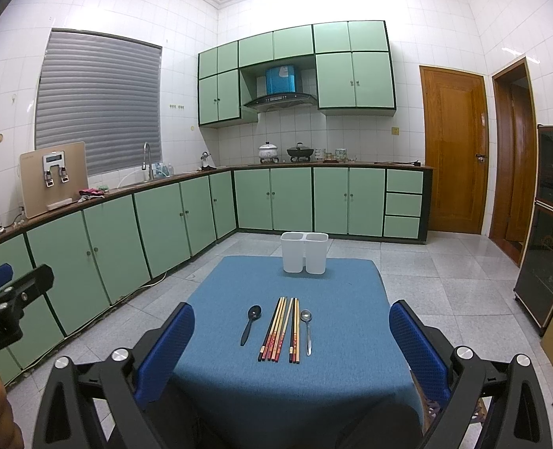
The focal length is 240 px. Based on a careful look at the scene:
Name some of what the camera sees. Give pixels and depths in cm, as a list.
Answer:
- blue-clothed desk [331, 379]: 38.2 cm

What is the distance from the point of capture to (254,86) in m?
2.801

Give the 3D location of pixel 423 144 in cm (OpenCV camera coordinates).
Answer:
(168.5, -95.4, 232.2)

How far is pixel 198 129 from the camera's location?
2.889m

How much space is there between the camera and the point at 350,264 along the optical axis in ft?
2.760

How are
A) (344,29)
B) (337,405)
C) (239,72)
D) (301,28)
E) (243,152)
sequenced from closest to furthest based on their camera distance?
(337,405) < (344,29) < (301,28) < (239,72) < (243,152)

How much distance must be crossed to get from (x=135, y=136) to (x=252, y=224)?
5.481 feet

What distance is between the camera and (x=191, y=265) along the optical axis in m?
2.089

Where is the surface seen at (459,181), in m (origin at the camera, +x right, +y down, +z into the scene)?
(2.178, -0.540, 2.256)

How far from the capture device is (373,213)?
228.0cm

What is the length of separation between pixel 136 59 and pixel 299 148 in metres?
2.111

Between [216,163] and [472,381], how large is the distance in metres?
3.520

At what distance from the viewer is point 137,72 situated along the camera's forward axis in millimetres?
1826

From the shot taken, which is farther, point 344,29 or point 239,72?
point 239,72

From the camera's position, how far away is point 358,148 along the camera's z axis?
2.639 metres

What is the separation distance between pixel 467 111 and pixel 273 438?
3317 millimetres

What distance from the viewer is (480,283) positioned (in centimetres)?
133.0

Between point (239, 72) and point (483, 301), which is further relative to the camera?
point (239, 72)
